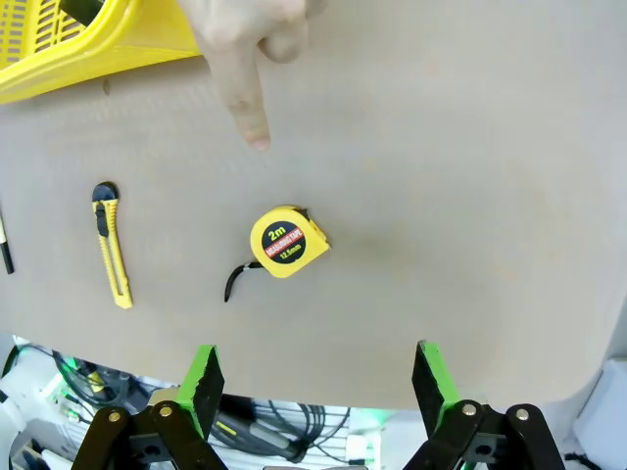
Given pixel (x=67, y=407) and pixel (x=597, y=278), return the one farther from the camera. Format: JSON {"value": "pixel (x=67, y=407)"}
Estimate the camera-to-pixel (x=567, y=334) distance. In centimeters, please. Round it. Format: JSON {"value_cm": 32}
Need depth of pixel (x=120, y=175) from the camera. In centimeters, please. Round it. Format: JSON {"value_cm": 33}
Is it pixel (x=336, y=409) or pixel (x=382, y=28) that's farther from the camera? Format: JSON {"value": "pixel (x=336, y=409)"}
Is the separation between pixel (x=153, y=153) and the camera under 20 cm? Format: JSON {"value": false}
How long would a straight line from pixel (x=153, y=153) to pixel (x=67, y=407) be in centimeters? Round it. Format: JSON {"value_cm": 67}
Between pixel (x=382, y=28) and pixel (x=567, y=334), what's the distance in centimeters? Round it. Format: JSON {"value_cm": 37}
